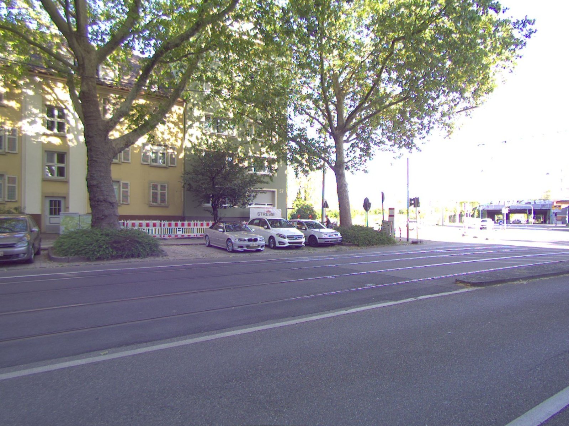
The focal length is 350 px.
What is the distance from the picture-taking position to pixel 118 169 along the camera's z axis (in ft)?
82.0

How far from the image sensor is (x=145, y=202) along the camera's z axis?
26081mm

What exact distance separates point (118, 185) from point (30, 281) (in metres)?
19.2

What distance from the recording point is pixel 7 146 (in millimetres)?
21224

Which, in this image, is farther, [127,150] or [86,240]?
[127,150]

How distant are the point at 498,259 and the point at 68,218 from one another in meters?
17.3

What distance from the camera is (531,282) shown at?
8.13 metres

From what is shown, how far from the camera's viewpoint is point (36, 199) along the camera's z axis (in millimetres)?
21968

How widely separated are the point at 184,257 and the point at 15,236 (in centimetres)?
536

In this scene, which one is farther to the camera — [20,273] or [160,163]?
[160,163]

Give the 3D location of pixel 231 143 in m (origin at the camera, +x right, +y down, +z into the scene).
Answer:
(-4.56, -5.73, 29.81)

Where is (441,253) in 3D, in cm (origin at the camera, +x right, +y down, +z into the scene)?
(621, 154, 1414)

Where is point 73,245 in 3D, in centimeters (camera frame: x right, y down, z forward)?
(-753, 111, 1216)

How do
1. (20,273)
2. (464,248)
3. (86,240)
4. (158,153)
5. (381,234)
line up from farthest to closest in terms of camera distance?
1. (158,153)
2. (381,234)
3. (464,248)
4. (86,240)
5. (20,273)

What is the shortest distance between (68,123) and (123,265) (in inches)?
711

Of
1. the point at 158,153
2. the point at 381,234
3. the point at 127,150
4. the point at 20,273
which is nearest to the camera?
the point at 20,273

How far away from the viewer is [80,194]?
2344 cm

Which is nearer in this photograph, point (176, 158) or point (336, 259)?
point (336, 259)

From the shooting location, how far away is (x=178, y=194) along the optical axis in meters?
27.5

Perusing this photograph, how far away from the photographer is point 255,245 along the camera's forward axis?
16.0m

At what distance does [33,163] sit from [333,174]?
19.3m

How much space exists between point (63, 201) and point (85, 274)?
59.5 ft

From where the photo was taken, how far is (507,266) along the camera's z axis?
9.69 meters
